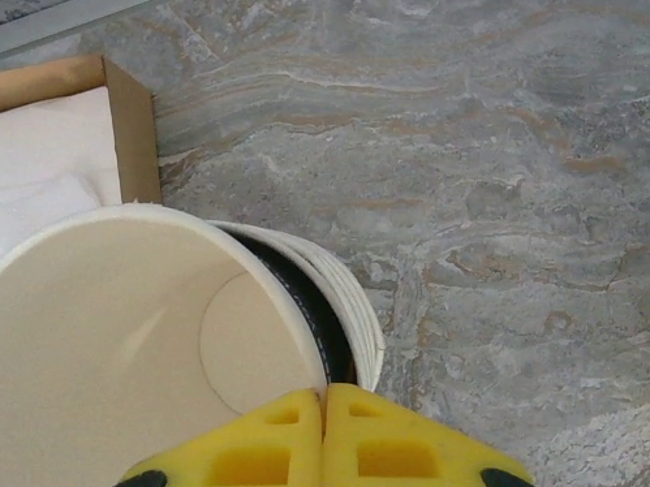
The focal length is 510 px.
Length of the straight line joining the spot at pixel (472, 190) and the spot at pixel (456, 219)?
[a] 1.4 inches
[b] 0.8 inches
[b]

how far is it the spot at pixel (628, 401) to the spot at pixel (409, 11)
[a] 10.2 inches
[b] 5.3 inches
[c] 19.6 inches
[a]

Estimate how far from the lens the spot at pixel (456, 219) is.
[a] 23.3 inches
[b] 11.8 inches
[b]

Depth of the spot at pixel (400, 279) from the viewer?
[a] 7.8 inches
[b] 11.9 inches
[b]

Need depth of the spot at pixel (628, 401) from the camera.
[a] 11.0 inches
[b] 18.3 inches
[a]

